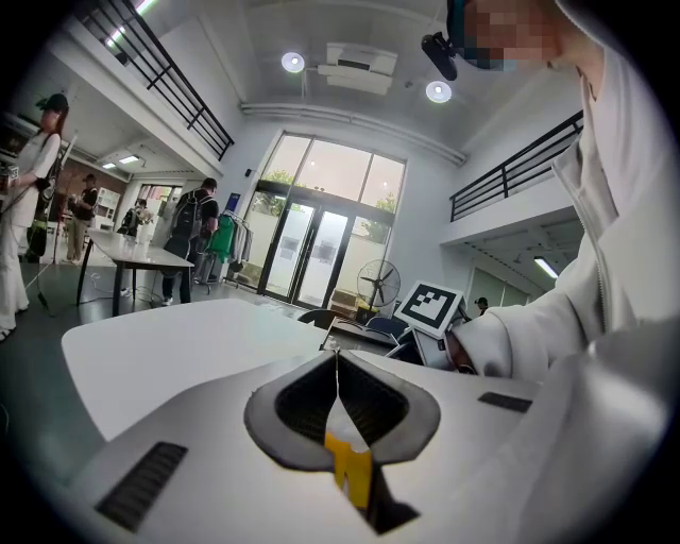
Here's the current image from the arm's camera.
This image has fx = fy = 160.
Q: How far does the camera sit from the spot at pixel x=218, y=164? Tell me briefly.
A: 288 centimetres.
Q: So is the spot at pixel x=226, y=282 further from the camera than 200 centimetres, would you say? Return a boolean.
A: true
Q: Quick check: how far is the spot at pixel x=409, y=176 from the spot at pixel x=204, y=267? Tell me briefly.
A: roughly 485 centimetres
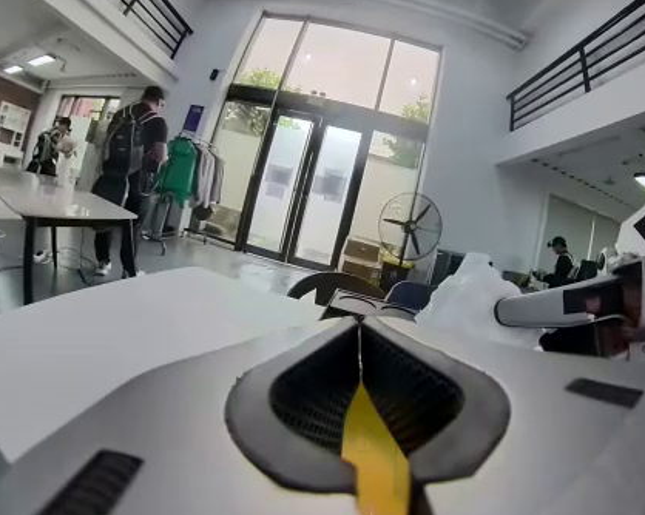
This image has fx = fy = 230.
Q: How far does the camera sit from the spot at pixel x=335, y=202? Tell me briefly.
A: 344 centimetres.
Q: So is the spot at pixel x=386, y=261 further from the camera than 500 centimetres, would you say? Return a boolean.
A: false
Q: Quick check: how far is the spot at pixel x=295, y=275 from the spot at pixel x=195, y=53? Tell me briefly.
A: roughly 417 centimetres
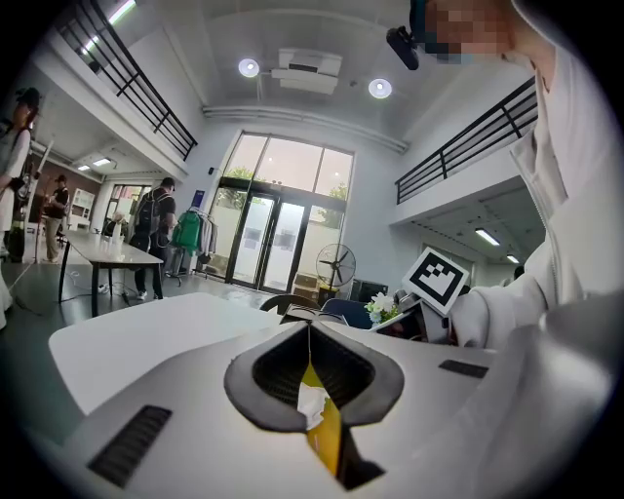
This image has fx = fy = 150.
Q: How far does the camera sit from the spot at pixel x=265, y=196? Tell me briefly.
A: 353 centimetres.
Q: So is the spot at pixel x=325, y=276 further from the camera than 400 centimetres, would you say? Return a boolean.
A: false
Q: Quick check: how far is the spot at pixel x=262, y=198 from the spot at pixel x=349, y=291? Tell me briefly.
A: roughly 302 centimetres
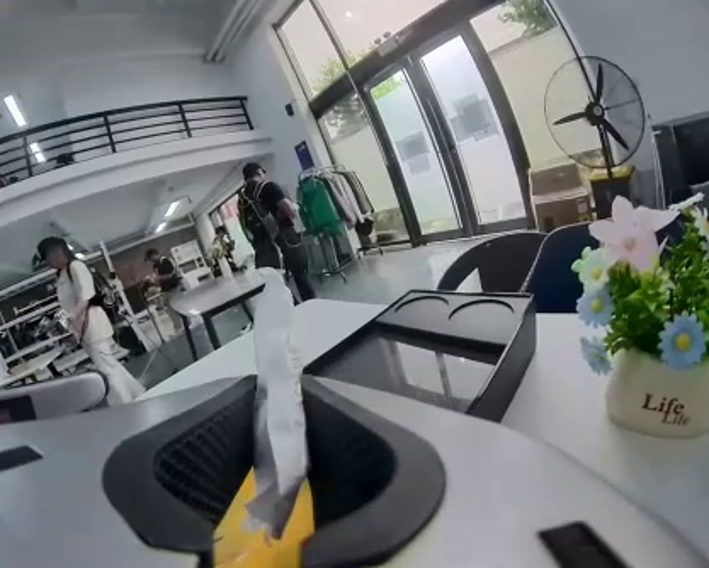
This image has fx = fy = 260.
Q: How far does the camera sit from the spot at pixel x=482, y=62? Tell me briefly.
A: 218 centimetres.
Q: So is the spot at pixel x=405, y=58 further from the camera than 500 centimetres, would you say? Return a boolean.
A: false
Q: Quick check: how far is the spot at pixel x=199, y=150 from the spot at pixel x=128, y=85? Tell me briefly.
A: roughly 182 centimetres
